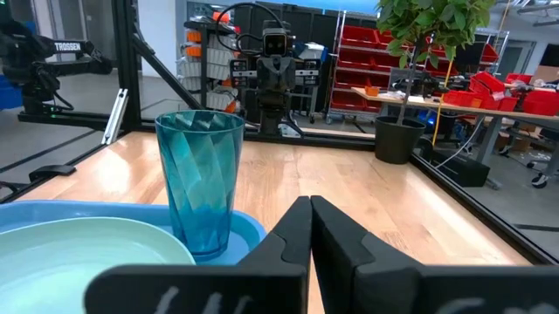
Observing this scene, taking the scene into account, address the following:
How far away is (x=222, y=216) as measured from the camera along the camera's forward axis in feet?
1.019

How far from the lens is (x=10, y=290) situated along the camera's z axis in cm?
25.8

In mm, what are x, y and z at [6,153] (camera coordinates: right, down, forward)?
(-2528, -49, 2560)

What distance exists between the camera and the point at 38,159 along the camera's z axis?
2571 millimetres

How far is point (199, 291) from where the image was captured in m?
0.035

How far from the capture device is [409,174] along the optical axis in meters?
0.650

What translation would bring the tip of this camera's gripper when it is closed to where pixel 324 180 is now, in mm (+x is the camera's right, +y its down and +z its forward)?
(76, 27, 457)

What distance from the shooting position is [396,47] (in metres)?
0.625

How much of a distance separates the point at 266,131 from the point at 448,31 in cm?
45.8

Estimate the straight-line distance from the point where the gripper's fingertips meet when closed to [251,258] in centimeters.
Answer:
5.3

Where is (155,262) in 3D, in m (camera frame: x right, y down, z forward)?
(-0.132, 0.109, 0.291)

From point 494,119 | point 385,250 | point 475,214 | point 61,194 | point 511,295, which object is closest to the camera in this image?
point 511,295

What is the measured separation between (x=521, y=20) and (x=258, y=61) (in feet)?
19.676

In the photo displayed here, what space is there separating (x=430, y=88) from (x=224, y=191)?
323.5 cm

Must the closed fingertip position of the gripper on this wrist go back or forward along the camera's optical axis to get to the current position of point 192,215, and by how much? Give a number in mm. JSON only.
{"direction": "forward", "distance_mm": 186}

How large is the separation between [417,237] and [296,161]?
1.022 ft

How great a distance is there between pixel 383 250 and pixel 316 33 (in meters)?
4.917

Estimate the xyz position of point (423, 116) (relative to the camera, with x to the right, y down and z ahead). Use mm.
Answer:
(1734, -513, 3422)

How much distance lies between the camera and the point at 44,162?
2.506 meters

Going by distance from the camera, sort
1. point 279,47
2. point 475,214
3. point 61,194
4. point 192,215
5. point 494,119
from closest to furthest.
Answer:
point 192,215, point 61,194, point 475,214, point 279,47, point 494,119

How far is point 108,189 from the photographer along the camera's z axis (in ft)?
1.476

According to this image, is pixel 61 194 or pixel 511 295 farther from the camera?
pixel 61 194

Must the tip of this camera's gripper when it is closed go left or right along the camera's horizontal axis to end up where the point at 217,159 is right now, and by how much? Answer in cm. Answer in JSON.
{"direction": "left", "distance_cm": 7.3}

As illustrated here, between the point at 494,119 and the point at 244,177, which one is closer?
the point at 244,177

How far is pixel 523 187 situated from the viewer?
3.084m

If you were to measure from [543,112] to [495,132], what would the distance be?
46.2 centimetres

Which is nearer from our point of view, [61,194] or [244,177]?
[61,194]
